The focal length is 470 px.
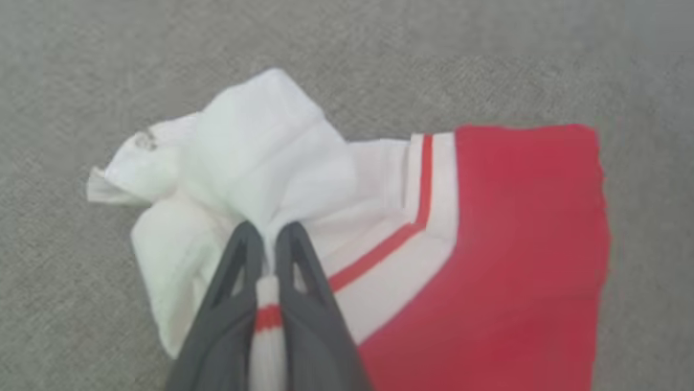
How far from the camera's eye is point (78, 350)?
14.4 centimetres

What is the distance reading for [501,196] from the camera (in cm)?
17.5

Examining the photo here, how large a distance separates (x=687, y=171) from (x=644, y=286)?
7.0cm

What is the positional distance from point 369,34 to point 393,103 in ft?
0.141

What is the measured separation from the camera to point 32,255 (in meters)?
0.156

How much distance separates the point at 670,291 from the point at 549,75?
11.1 centimetres

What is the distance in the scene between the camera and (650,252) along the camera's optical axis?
0.209m

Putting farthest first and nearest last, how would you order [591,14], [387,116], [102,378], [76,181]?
[591,14]
[387,116]
[76,181]
[102,378]

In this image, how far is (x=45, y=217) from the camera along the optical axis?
6.46 inches

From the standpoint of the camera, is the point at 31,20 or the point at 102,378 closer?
the point at 102,378

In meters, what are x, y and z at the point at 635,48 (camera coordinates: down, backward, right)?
(-0.079, -0.267, 0.153)

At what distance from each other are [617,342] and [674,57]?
17.2 cm

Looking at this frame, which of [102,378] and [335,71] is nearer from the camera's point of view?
[102,378]

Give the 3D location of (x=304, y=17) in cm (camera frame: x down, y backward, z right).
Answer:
(-8.9, -23.4, -2.2)

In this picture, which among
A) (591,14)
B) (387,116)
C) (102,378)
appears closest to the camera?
(102,378)

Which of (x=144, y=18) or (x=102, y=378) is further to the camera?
(x=144, y=18)

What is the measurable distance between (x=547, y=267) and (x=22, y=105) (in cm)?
22.0

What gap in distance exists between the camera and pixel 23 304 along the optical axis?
5.82 inches

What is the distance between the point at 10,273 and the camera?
0.152 meters

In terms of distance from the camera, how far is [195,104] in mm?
199

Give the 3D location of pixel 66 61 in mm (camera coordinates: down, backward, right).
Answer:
(-63, -203, -131)

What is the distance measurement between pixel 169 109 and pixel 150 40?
4.5 centimetres

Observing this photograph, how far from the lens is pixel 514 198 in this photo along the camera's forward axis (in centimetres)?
17.6
